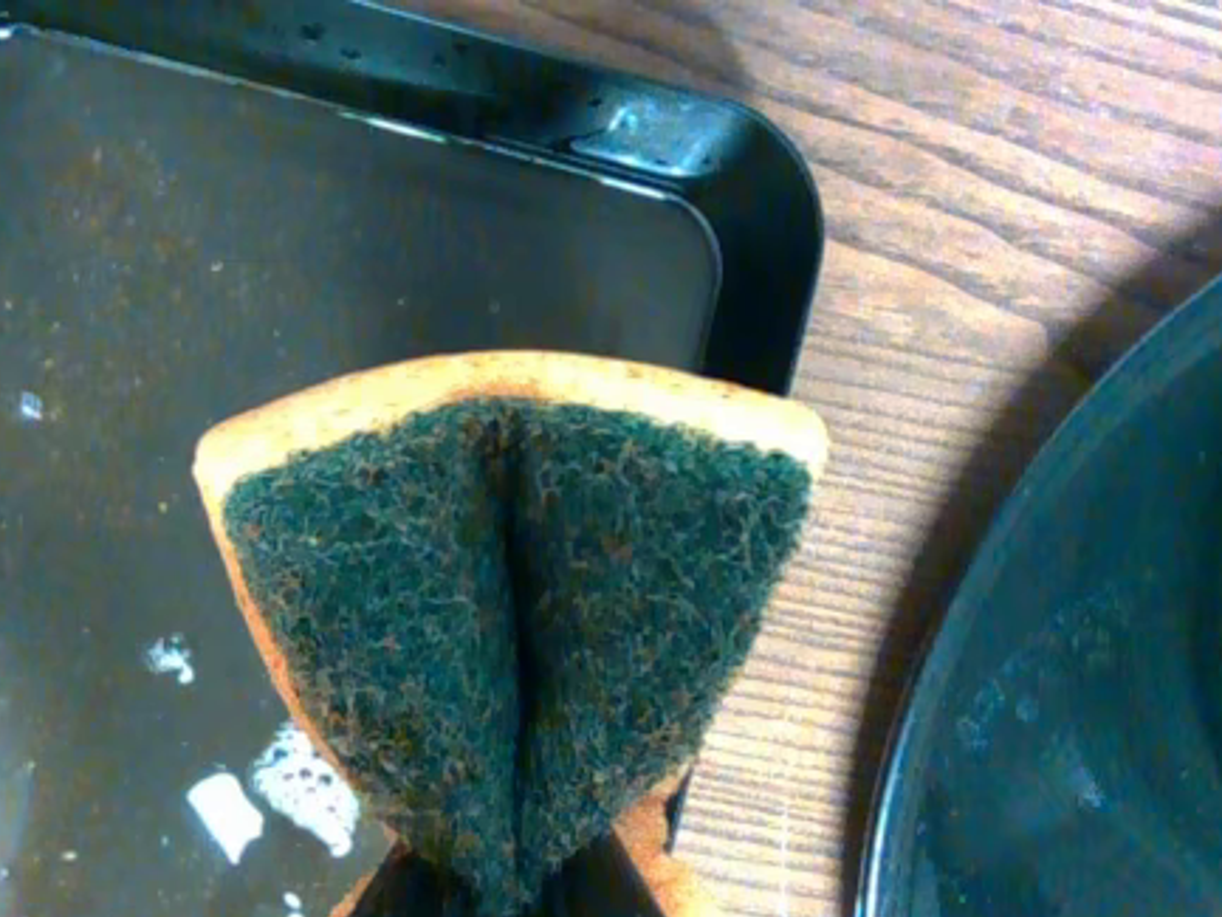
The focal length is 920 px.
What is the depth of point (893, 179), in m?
0.214
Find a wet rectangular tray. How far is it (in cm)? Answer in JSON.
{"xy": [122, 213], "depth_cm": 19.5}
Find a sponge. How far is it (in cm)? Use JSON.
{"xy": [506, 520], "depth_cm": 8.2}
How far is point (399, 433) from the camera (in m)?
0.075
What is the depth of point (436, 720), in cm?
7.4
